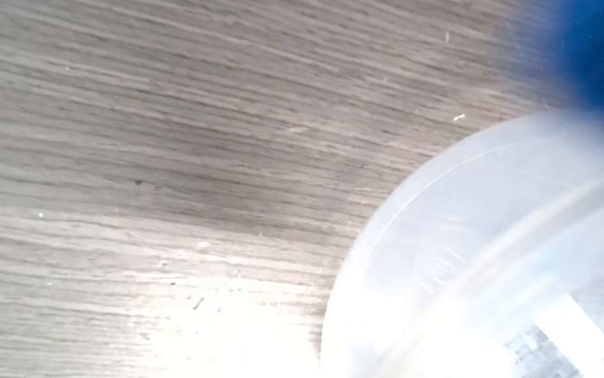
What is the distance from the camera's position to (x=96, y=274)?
0.13 m

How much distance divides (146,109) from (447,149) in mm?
98

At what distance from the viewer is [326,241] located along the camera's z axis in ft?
0.47

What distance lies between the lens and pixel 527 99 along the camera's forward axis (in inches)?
5.67

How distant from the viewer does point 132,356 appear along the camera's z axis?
0.453 feet

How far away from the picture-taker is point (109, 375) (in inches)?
5.43

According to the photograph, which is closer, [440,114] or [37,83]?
[37,83]

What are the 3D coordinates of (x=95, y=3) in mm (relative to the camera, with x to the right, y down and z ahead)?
(-55, -46, 117)

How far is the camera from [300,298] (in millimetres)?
145

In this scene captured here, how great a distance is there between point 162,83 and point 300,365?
0.10 metres

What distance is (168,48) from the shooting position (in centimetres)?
12.2

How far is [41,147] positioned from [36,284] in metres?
0.04

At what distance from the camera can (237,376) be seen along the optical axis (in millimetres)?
147

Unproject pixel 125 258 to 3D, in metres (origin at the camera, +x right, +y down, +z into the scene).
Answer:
(-0.056, 0.021, 0.131)

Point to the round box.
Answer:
(512, 322)

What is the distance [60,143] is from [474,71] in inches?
5.12

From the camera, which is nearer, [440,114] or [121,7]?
[121,7]
